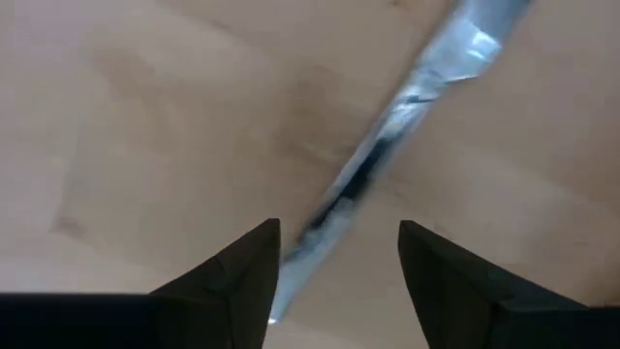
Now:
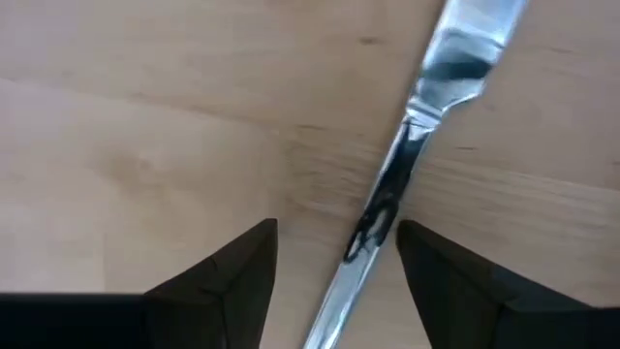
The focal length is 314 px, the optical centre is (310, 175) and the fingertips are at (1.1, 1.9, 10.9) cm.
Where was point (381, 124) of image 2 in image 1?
[385, 81]
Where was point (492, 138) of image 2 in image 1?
[478, 118]
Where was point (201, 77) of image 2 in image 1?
out of view
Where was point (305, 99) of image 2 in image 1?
[322, 41]
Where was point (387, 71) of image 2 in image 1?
[402, 33]
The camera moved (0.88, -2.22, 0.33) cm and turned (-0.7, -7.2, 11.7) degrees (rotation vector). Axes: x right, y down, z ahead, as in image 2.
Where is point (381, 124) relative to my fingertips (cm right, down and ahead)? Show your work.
In image 1: (385, 81)
Lens distortion: small
Without the rotation = (385, 81) rotated by (0.7, 7.2, -11.7) degrees = (406, 56)
Disparity in y = 56 - 124 = -68 px
Pixels from centre = 56 - 175 = -119 px
Depth = (focal length · move down - pixels from centre · move ahead) / disparity = (314 · (-2.22) - (-119) · 0.33) / (-68) = (-697.08 - (-39.27)) / (-68) = -657.81 / (-68) = 9.7 cm
Right of the camera = (x - centre x) · depth / focal length = (381 - 310) · 9.7 / 314 = 2.2 cm
Down from the camera = (y - centre y) · depth / focal length = (124 - 175) · 9.7 / 314 = -1.6 cm
From the fingertips = (right, down, depth) - fingertips = (2.2, -1.6, 9.7) - (1.1, 1.9, 10.9) = (1.1, -3.5, -1.2) cm
Would closing now pinch that exact spot? no
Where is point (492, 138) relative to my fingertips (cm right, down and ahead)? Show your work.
In image 1: (478, 118)
Lens distortion: small
Without the rotation = (478, 118) rotated by (0.7, 7.2, -11.7) degrees = (516, 70)
Disparity in y = 70 - 138 = -68 px
Pixels from centre = 70 - 175 = -105 px
Depth = (focal length · move down - pixels from centre · move ahead) / disparity = (314 · (-2.22) - (-105) · 0.33) / (-68) = (-697.08 - (-34.65)) / (-68) = -662.43 / (-68) = 9.7 cm
Right of the camera = (x - centre x) · depth / focal length = (492 - 310) · 9.7 / 314 = 5.6 cm
Down from the camera = (y - centre y) · depth / focal length = (138 - 175) · 9.7 / 314 = -1.1 cm
From the fingertips = (right, down, depth) - fingertips = (5.6, -1.1, 9.7) - (1.1, 1.9, 10.9) = (4.5, -3.0, -1.2) cm
Would closing now pinch that exact spot? no
